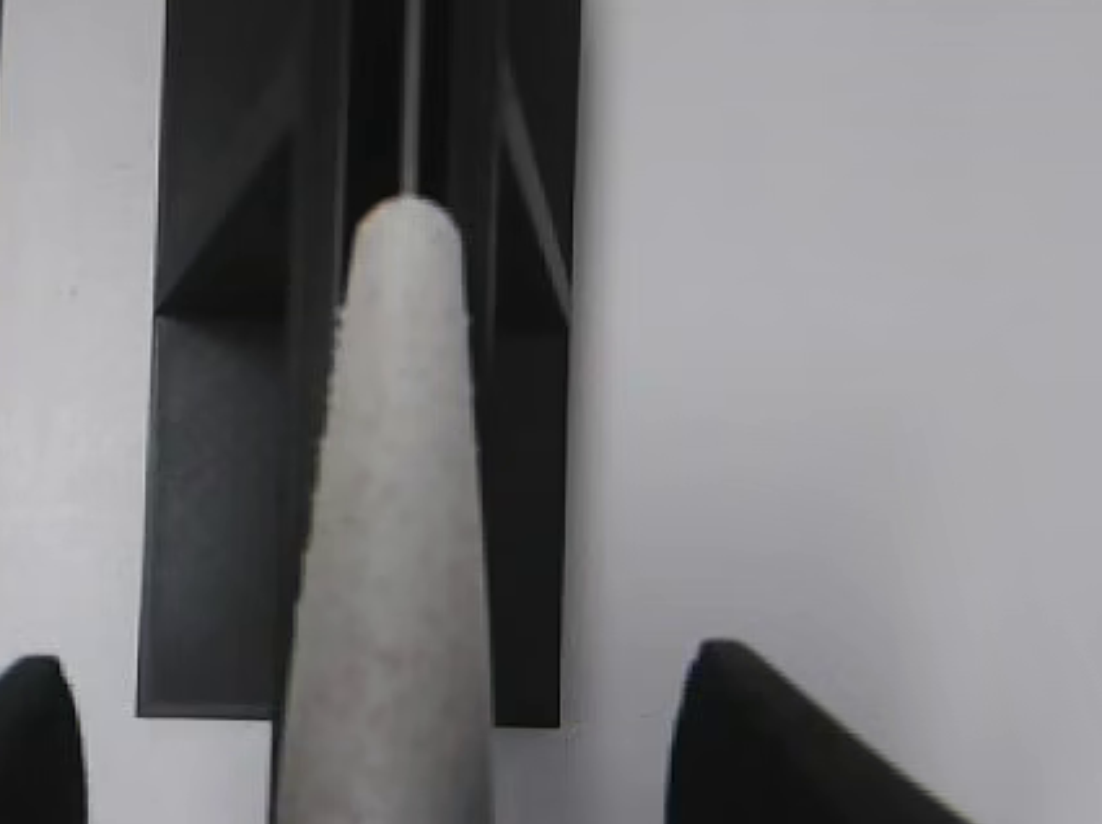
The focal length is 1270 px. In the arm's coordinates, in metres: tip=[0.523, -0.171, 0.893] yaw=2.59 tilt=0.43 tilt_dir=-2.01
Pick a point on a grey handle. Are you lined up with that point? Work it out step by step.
Grey handle: pixel (392, 687)
Spot straight below the gripper: (383, 753)
Error right in the picture ≈ 0.001 m
Error up in the picture ≈ 0.010 m
Picture right, in the arm's axes = (cos(yaw), sin(yaw)) = (cos(2.59), sin(2.59)) = (-0.852, 0.524)
Picture up, in the arm's axes = (-sin(yaw), cos(yaw)) = (-0.524, -0.852)
Move = error right * picture right + error up * picture up = 0.001 * (-0.852, 0.524) + 0.010 * (-0.524, -0.852) = (-0.006, -0.008) m
Target = tip + move = (0.523, -0.171) + (-0.006, -0.008) = (0.517, -0.179) m
Length of the move = sqrt((-0.006)^2 + (-0.008)^2) = 0.010 m
Lined up (within 0.02 m)? 0.010 < 0.02, so yes
